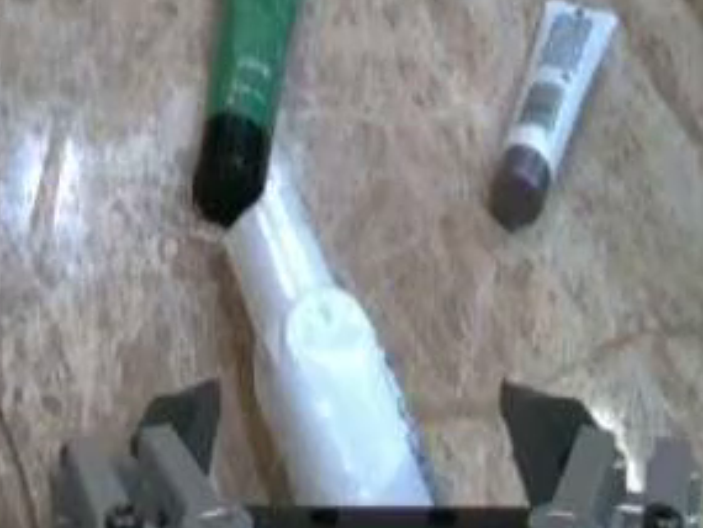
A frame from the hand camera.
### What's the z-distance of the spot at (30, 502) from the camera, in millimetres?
214

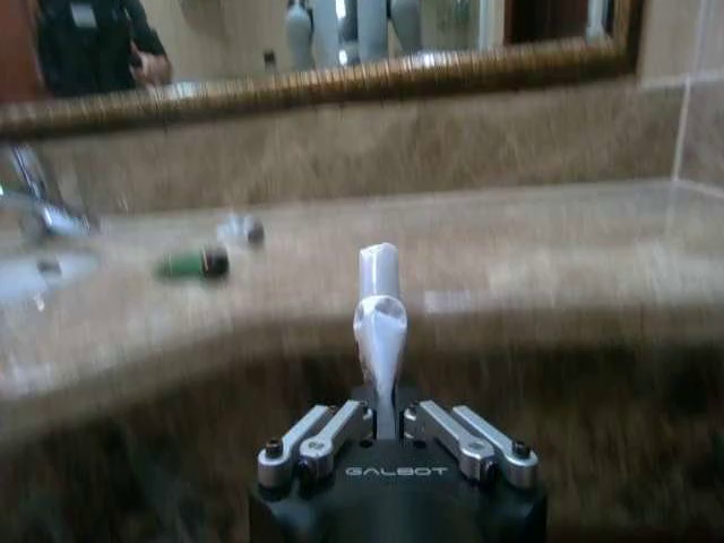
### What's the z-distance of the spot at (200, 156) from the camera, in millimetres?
714

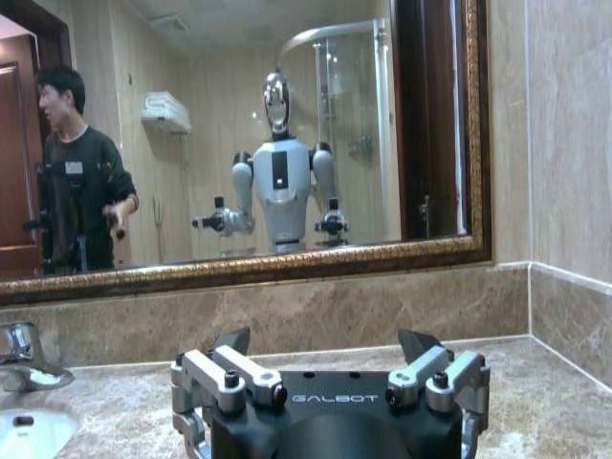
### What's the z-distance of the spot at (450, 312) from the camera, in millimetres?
679

